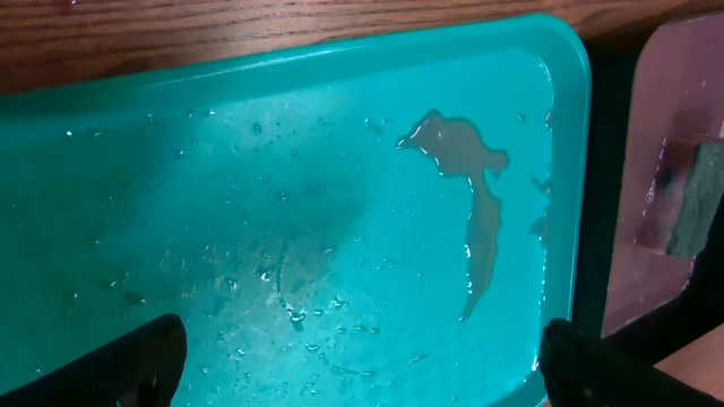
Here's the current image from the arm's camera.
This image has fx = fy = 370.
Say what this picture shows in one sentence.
A wet turquoise tray with droplets and a small greyish puddle sits on a wooden surface, with dark gripper fingers at the bottom and part of a pink container holding a grey block on the right.

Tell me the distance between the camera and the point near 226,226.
Depth: 17cm.

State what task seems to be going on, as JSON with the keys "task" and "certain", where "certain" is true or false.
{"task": "wiping up liquid spilled on a tray", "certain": false}

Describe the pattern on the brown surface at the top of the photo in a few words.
dark, streaky wood grain

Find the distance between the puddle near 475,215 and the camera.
The puddle near 475,215 sits about 23cm away.

